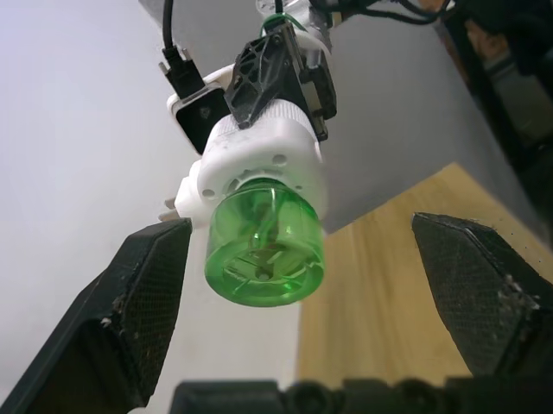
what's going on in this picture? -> a gripper's two dark jaws are open, and beyond them is a white device with a see-through green cup-shaped end, cables and a black clip, near a wooden surface and pale walls.
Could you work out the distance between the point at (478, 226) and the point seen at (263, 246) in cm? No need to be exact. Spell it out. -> six centimetres
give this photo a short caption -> white device with translucent green end
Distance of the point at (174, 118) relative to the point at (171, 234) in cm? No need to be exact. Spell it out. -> fifteen centimetres
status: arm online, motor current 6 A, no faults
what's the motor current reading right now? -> the motor current is 6 A.
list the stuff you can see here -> gripper jaws, white and green device, cables, black clip, wooden surface, wall
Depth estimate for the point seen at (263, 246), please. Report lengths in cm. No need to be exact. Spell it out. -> eleven centimetres
